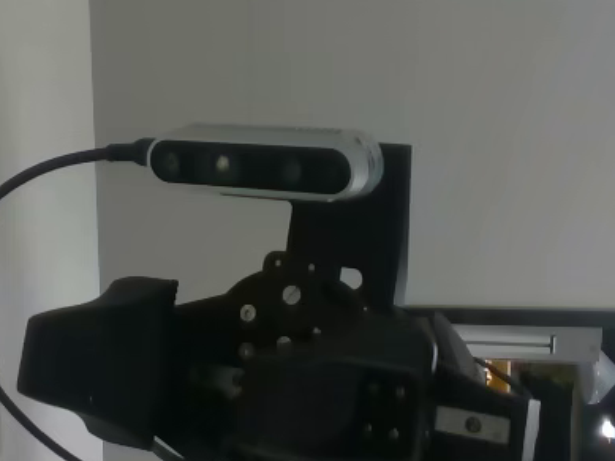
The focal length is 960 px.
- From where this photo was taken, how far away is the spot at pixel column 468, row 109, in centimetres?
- 93.6 centimetres
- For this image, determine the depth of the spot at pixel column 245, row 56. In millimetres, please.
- 919 millimetres
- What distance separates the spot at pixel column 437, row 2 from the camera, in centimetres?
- 91.6 centimetres
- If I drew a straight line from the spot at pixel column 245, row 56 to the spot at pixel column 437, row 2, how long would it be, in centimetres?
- 18.6 centimetres
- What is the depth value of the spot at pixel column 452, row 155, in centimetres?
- 94.2 centimetres
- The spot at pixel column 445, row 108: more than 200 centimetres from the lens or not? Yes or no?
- no
